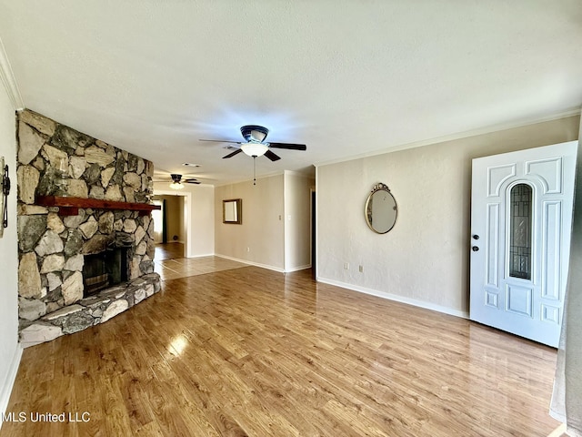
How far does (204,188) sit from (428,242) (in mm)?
6489

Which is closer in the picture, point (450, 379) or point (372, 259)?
point (450, 379)

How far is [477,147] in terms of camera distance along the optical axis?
300 centimetres

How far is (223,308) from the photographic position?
11.2ft

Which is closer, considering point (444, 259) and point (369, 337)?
point (369, 337)

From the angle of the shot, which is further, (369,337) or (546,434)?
(369,337)

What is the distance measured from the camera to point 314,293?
162 inches

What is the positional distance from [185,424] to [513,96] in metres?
3.57

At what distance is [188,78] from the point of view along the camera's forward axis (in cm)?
183

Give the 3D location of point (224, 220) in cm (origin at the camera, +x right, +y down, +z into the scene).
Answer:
(-206, 7, 746)

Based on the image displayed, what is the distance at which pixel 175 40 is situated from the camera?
1.44 m

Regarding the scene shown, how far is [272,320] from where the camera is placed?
9.90ft

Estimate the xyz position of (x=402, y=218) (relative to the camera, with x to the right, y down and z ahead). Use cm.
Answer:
(168, -1, 366)

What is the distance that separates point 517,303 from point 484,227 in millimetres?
864

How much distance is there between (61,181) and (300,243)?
441 centimetres

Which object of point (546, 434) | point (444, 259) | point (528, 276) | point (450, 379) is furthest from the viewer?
point (444, 259)

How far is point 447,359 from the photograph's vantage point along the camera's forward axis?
7.25ft

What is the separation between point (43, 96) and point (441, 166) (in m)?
4.38

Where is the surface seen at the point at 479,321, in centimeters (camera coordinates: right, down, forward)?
(225, 123, 289)

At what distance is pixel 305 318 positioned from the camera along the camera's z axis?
10.2ft

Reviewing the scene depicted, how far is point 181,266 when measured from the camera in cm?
620

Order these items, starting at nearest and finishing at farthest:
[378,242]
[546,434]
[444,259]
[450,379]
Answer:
[546,434] → [450,379] → [444,259] → [378,242]

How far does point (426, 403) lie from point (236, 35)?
268 cm
